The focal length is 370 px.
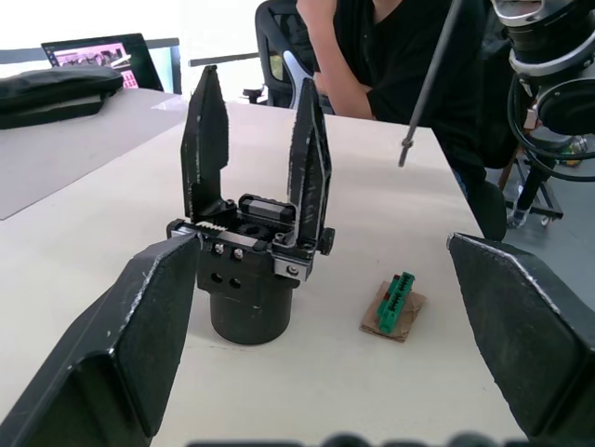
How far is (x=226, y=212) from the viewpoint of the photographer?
19.3 centimetres

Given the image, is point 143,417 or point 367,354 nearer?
point 143,417

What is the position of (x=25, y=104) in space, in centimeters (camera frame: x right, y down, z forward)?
(-38.8, -16.8, 51.8)

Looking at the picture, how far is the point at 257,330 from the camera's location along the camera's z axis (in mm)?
195

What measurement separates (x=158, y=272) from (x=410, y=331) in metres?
0.180

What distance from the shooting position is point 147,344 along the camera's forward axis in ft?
0.217

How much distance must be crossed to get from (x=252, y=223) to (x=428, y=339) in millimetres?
121

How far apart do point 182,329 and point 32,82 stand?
0.612m

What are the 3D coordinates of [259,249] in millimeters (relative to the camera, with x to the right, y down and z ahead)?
(-17, 12, 164)

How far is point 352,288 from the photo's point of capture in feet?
0.815

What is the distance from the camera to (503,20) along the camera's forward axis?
0.284 meters

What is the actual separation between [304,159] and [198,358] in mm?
121

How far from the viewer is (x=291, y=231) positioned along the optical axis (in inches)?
7.15

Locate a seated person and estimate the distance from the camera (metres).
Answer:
(390, 55), 0.793 metres

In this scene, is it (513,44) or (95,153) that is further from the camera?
(95,153)

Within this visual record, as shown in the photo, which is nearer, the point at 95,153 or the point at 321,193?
the point at 321,193

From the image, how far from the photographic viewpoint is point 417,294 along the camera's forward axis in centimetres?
24.0

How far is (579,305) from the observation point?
0.063 metres
